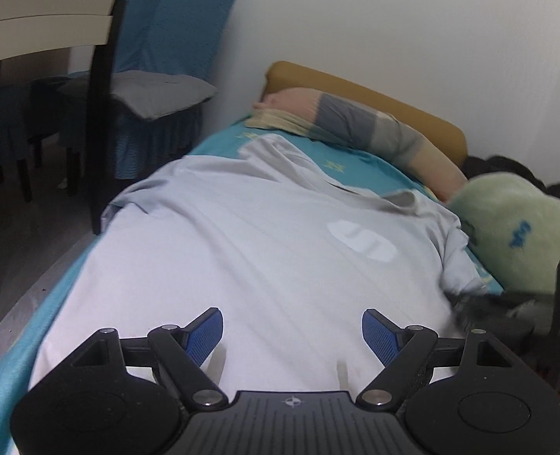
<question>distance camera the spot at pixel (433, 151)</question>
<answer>The camera is 74.1 centimetres from the spot at pixel (433, 151).</answer>
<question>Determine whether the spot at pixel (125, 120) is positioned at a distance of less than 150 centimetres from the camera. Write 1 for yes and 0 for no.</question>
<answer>1</answer>
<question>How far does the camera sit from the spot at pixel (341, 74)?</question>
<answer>Maybe 107.5 centimetres.</answer>
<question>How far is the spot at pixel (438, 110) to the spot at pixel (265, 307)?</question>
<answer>Close to 118.8 centimetres.</answer>
